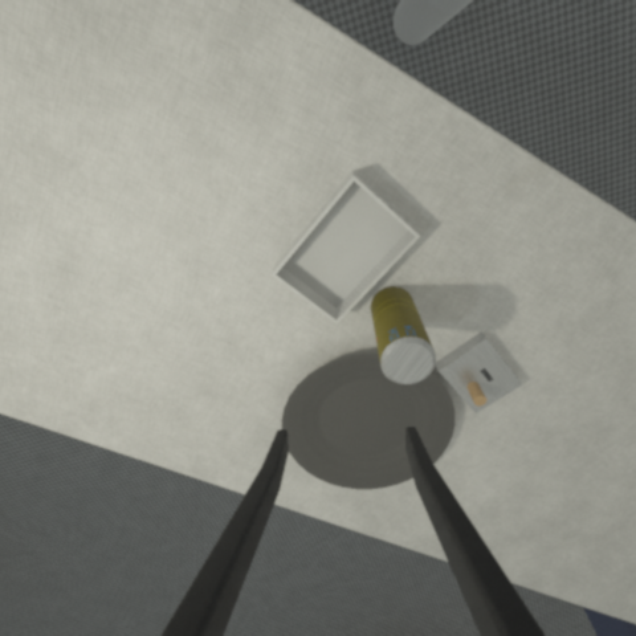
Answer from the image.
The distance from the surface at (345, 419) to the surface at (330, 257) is 23.8 cm.
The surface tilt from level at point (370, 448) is 0°.
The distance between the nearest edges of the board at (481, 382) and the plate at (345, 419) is 0.6 cm.
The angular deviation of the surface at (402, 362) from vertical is 90°.
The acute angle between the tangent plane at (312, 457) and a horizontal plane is 21°.
